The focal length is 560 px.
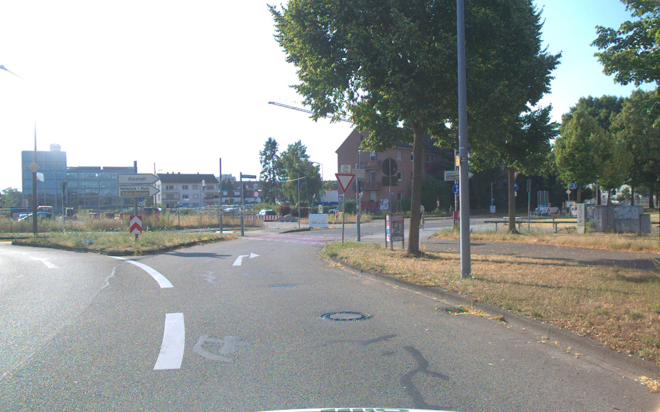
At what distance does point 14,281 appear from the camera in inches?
491

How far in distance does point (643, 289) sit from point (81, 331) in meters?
8.46

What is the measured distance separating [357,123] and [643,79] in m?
12.5

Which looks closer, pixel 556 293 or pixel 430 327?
pixel 430 327

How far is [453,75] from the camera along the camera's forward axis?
12.8m

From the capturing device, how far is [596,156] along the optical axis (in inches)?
2254

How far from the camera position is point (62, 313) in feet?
27.1

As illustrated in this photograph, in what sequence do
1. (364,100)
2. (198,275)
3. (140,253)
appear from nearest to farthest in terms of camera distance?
(198,275), (364,100), (140,253)

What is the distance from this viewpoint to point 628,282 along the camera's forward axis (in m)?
9.78

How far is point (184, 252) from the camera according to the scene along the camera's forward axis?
2084 cm

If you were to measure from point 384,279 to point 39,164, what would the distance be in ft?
76.0

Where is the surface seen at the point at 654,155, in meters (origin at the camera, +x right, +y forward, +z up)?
(41.85, 72.79, 5.96)

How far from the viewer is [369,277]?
12.6 metres

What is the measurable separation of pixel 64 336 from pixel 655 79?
8.24 m

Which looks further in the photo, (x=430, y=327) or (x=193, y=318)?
(x=193, y=318)

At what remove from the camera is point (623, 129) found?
76.6 m

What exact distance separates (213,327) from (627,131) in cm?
8114

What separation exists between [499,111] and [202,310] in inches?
332

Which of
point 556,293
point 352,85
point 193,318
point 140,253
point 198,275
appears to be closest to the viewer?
point 193,318

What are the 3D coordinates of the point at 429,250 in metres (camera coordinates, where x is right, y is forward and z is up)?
(3.14, 18.42, -1.52)

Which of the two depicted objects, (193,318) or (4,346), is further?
(193,318)

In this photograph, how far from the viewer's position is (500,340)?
6.43 meters

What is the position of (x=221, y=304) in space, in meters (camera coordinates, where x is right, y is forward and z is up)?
(-1.90, 9.24, -1.61)
